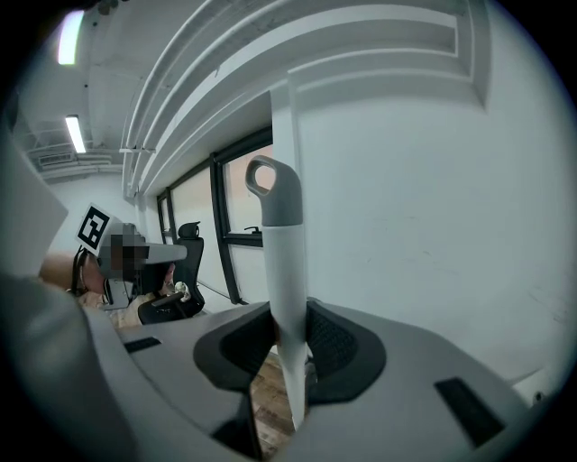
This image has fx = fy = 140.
### which of the spot at pixel (311, 276) and the spot at pixel (164, 239) does the camera see from farther away
the spot at pixel (164, 239)

### Which of the spot at pixel (319, 216) or the spot at pixel (361, 316) is the shorter distance from the camera?
the spot at pixel (361, 316)

### What is the distance between the camera and the spot at pixel (347, 216)? No need to be exact.
54 centimetres

### What's the z-distance of the spot at pixel (218, 254) from the camera? No need to be exact.
154 centimetres

### Depth reading at the spot at pixel (171, 169)? No need to be exact.
130 centimetres

### Based on this photo, what's the distance between the spot at pixel (347, 216) and the spot at pixel (311, 276)? No need to be exact.
34 centimetres

